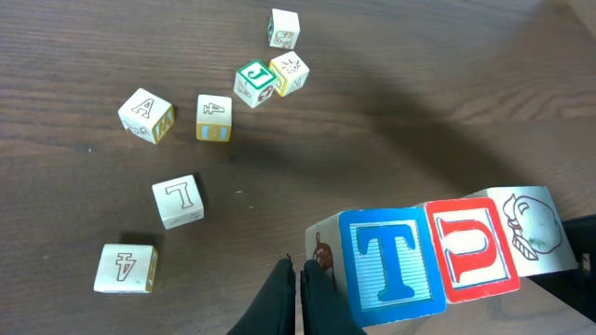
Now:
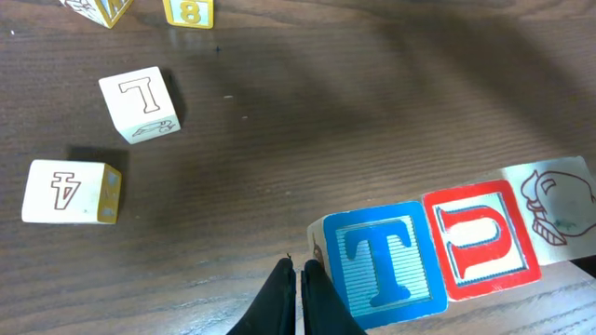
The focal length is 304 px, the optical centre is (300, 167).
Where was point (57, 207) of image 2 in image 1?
[118, 279]
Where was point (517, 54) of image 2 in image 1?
[460, 150]
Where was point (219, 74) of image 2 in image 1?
[232, 175]
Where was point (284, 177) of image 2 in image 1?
[280, 253]
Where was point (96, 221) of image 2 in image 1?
[144, 289]
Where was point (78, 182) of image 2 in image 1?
[134, 260]
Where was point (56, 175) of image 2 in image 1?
[119, 255]
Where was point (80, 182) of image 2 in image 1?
[135, 260]
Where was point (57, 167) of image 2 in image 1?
[120, 249]
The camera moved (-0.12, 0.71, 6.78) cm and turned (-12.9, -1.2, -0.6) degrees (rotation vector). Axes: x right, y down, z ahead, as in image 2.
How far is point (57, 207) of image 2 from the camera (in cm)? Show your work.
Same point in image 1: (118, 279)
Lens distortion: small
Corrected for the turn = (118, 279) rotated by (12.9, 1.2, 0.6) degrees = (135, 204)
Parallax in x = 135 - 57 = 78 px
Pixels from centre = 135 - 300 = -165 px
Depth = (focal length * move right - pixels from centre * move ahead) / parallax = (304 * (-0.12) - (-165) * 6.78) / 78 = (-36.48 - (-1118.7)) / 78 = 1082.22 / 78 = 13.9 cm
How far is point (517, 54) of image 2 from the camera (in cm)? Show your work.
Same point in image 1: (460, 150)
Lens distortion: small
Corrected for the turn = (460, 150) rotated by (12.9, 1.2, 0.6) degrees = (475, 80)
Parallax in x = 475 - 517 = -42 px
Pixels from centre = 475 - 300 = 175 px
Depth = (focal length * move right - pixels from centre * move ahead) / parallax = (304 * (-0.12) - 175 * 6.78) / (-42) = (-36.48 - 1186.5) / (-42) = -1222.98 / (-42) = 29.1 cm
